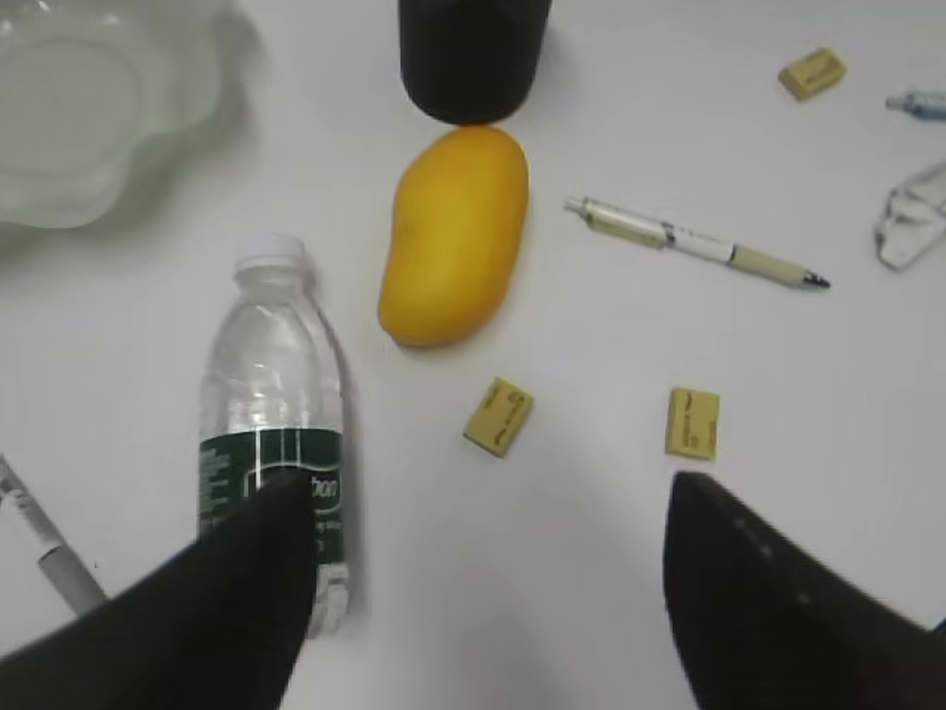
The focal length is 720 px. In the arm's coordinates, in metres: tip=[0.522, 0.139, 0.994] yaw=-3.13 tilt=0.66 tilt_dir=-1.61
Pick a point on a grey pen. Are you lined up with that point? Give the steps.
Grey pen: pixel (56, 561)
Going straight down, the gripper lands at: (459, 545)
Gap right in the image ≈ -0.170 m
Gap up in the image ≈ -0.007 m
Image right, in the arm's axes = (cos(yaw), sin(yaw)) = (cos(-3.13), sin(-3.13)) = (-1.000, -0.012)
Image up, in the arm's axes = (-sin(yaw), cos(yaw)) = (0.012, -1.000)
Move = gap right * image right + gap up * image up = -0.170 * (-1.000, -0.012) + (-0.007) * (0.012, -1.000) = (0.170, 0.009) m
New position = tip + move = (0.522, 0.139) + (0.170, 0.009) = (0.692, 0.148) m
Distance to move = sqrt(0.170^2 + 0.009^2) = 0.170 m
Lined up (within 0.02 m)? 0.170 >= 0.02, so no
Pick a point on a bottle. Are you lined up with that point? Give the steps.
Bottle: pixel (271, 392)
Going straight down, the gripper lands at: (459, 545)
Gap right in the image ≈ -0.076 m
Gap up in the image ≈ 0.057 m
Image right, in the arm's axes = (cos(yaw), sin(yaw)) = (cos(-3.13), sin(-3.13)) = (-1.000, -0.012)
Image up, in the arm's axes = (-sin(yaw), cos(yaw)) = (0.012, -1.000)
Move = gap right * image right + gap up * image up = -0.076 * (-1.000, -0.012) + 0.057 * (0.012, -1.000) = (0.077, -0.056) m
New position = tip + move = (0.522, 0.139) + (0.077, -0.056) = (0.599, 0.083) m
Distance to move = sqrt(0.077^2 + (-0.056)^2) = 0.095 m
Lined up (within 0.02 m)? 0.095 >= 0.02, so no
